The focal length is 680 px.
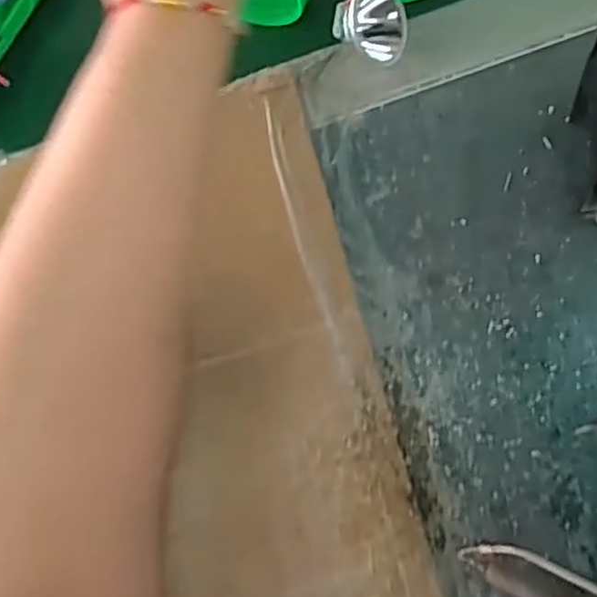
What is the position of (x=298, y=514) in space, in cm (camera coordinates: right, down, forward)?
(0.3, 9.4, 33.8)

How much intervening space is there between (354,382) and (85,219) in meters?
0.160

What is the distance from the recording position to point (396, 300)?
1.120 feet

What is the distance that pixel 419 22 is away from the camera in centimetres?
34.3

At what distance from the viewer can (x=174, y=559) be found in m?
0.354

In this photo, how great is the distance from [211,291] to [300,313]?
1.84 inches

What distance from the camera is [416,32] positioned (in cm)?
34.3

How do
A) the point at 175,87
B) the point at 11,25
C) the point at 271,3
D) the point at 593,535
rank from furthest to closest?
the point at 11,25
the point at 271,3
the point at 593,535
the point at 175,87

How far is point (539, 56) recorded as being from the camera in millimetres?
326

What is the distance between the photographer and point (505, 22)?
0.332 m

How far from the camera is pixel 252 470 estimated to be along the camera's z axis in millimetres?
346

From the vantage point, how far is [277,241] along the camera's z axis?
0.352 metres

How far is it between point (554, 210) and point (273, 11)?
182mm

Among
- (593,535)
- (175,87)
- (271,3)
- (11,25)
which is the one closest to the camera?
(175,87)

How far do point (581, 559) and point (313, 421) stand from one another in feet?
0.436

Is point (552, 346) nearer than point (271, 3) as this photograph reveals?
Yes

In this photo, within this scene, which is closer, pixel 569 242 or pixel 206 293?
pixel 569 242

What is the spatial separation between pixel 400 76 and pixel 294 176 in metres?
0.077

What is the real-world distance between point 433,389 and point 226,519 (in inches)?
4.33

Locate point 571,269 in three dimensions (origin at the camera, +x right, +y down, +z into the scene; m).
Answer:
(0.133, -0.014, 0.320)

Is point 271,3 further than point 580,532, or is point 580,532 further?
point 271,3

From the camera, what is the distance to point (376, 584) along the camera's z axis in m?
0.329

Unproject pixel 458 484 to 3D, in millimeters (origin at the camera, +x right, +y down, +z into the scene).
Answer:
(75, 82, 328)
